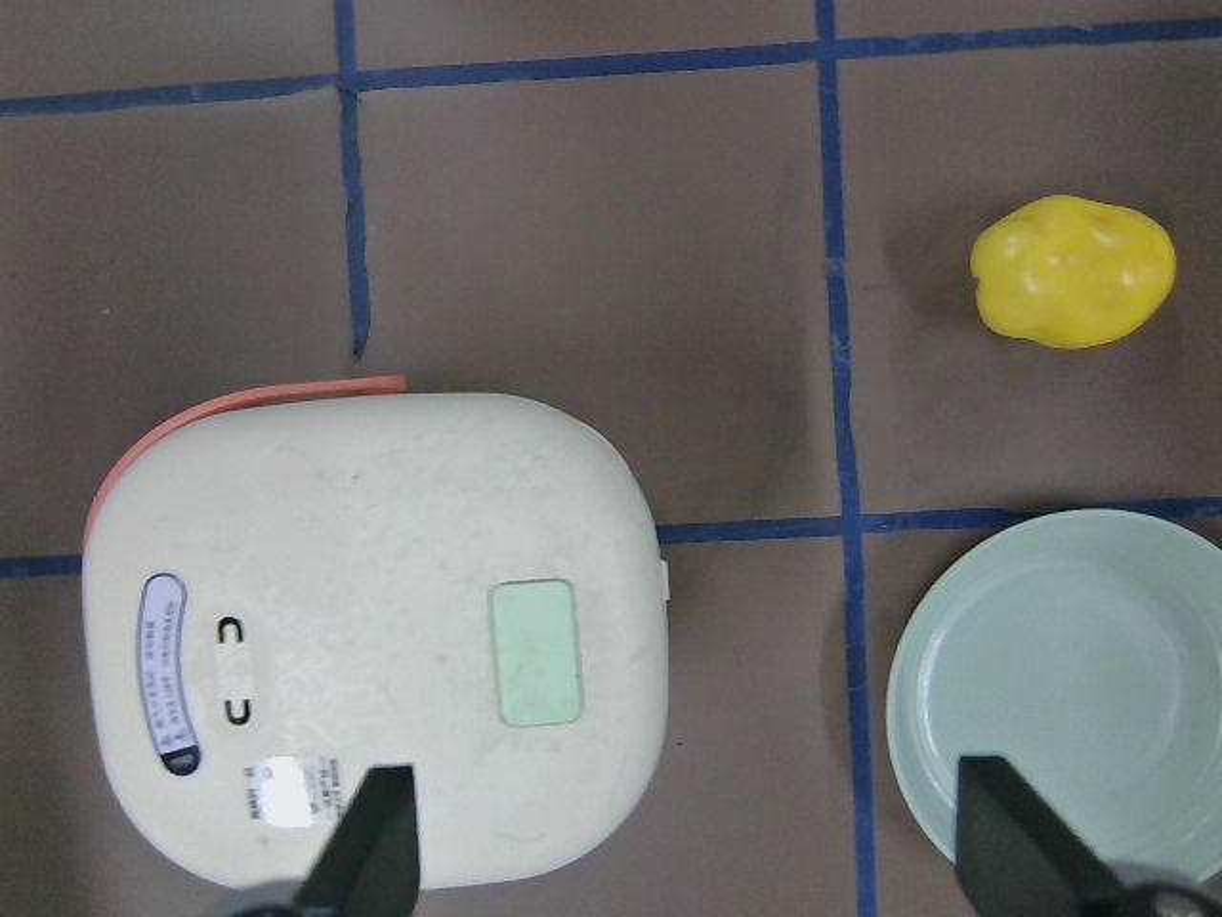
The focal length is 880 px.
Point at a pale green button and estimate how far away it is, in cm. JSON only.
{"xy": [537, 648], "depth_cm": 27.3}
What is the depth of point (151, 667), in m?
0.28
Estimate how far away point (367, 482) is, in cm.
27.4
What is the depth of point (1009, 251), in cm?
40.7
